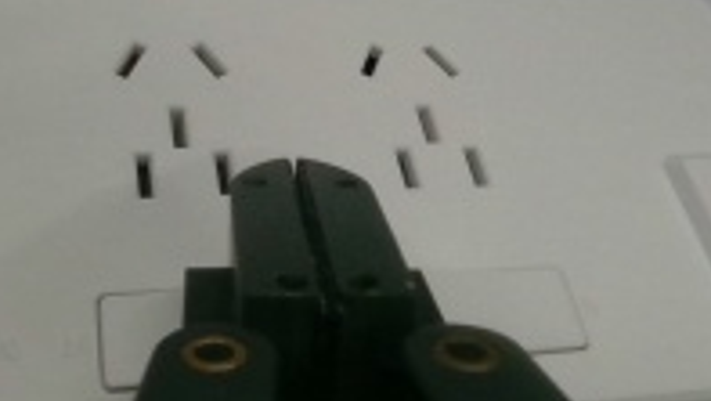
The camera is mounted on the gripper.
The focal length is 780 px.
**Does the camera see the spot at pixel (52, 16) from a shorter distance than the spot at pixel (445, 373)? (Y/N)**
N.

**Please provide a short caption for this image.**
Gripper before a slotted panel

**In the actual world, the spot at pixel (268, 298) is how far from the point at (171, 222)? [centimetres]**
4.2 centimeters.

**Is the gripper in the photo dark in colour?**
Yes, it is dark.

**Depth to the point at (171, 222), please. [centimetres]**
11.4 centimeters.

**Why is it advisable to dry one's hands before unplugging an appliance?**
Water on the skin can conduct electricity and raise the risk of an electric shock.

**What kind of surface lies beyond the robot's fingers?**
It is a plain, pale surface with several narrow slots and thin rectangular outlines.

